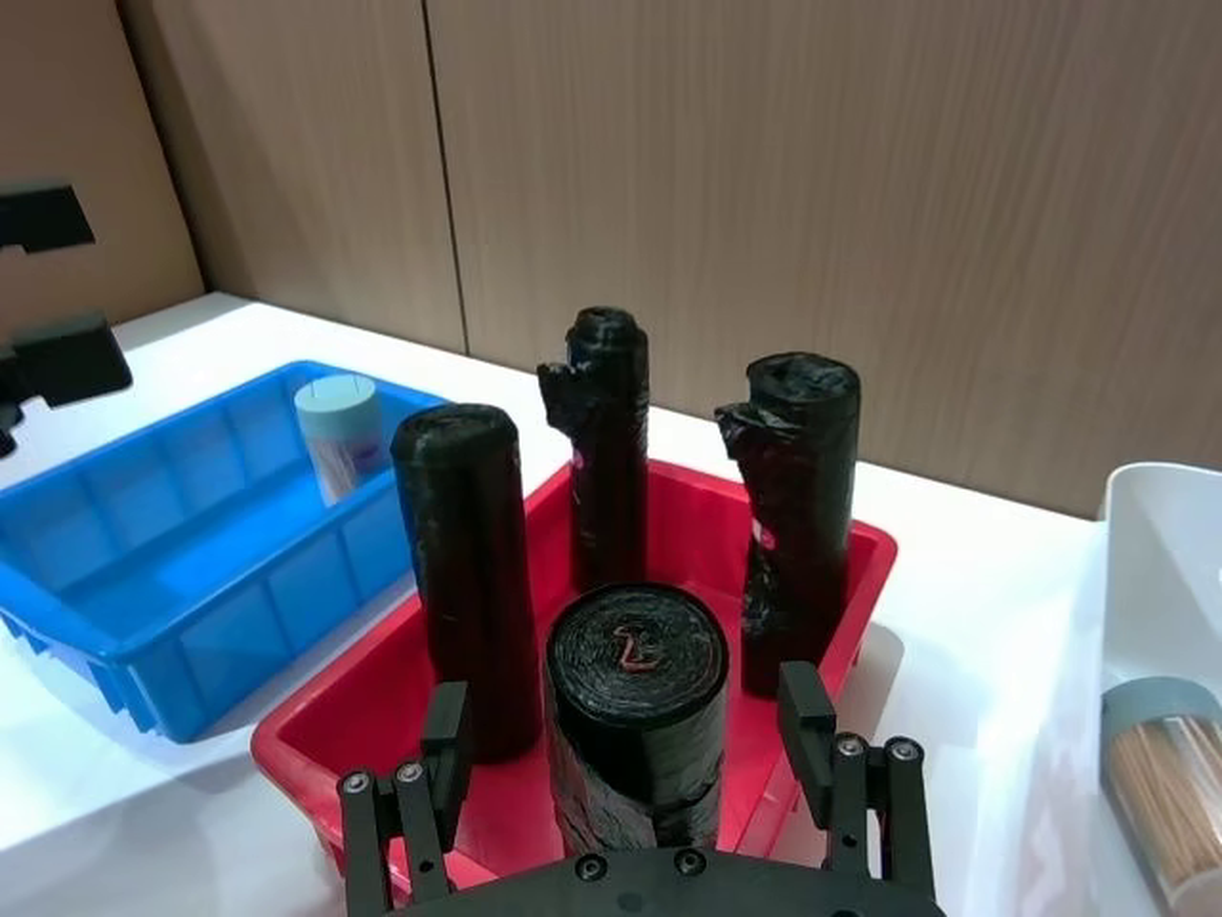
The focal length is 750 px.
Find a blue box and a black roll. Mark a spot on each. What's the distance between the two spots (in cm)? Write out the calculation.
Blue box: pixel (176, 562), depth ≈ 45.2 cm
Black roll: pixel (455, 449), depth ≈ 25.6 cm
Gap in the image plane ≈ 21.9 cm
Depth gap = 45.2 − 25.6 = 19.6 cm
Distance = √(gap in the image plane² + depth gap²) = √(21.9² + 19.6²) = 29.4 cm
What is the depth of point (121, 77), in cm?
71.7
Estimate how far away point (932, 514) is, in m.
0.49
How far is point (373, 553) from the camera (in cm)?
41.7
